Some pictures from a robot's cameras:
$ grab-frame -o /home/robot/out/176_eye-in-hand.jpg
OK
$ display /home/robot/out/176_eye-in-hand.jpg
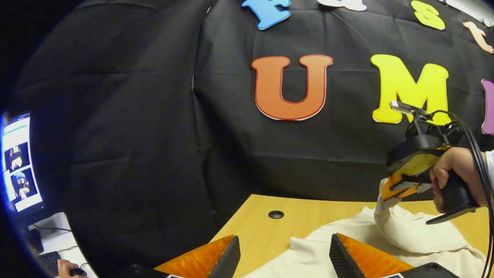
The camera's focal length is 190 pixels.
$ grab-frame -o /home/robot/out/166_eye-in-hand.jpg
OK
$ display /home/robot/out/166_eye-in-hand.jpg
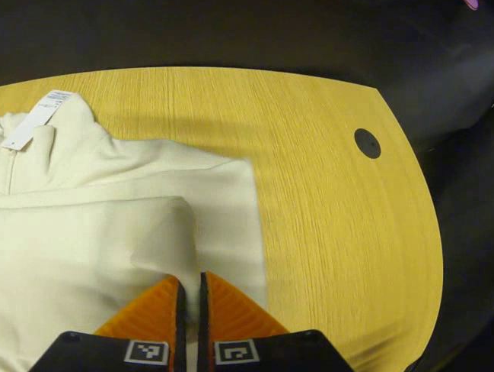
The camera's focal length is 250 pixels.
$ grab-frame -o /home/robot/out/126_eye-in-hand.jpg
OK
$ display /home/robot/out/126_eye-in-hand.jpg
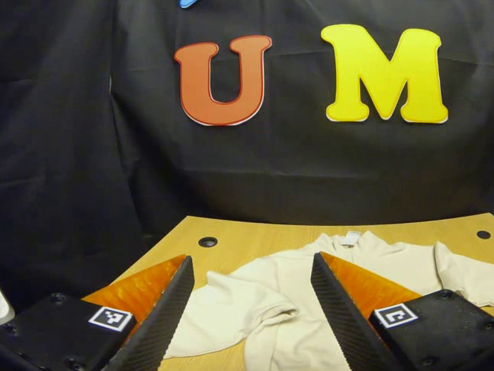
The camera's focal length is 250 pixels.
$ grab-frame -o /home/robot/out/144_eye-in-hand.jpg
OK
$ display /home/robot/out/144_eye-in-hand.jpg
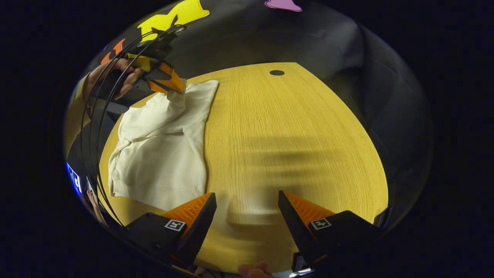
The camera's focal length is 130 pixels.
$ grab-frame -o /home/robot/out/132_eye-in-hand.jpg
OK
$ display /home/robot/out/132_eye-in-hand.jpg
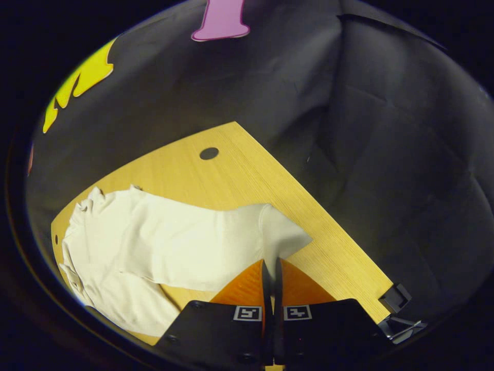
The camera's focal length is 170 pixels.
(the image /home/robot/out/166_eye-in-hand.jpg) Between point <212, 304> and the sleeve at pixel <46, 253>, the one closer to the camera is point <212, 304>.
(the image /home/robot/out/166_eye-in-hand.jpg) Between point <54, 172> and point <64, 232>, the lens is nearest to point <64, 232>.
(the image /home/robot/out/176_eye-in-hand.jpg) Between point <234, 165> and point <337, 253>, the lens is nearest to point <337, 253>.
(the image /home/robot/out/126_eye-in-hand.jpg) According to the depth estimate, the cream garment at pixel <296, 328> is 32 centimetres from the camera.
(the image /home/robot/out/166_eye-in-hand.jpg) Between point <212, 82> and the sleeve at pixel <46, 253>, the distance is 28 centimetres.
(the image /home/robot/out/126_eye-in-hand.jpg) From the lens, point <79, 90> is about 60 centimetres away.
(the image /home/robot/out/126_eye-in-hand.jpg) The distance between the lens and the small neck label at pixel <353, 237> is 57 centimetres.
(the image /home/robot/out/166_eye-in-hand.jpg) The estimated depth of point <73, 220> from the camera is 16 centimetres.
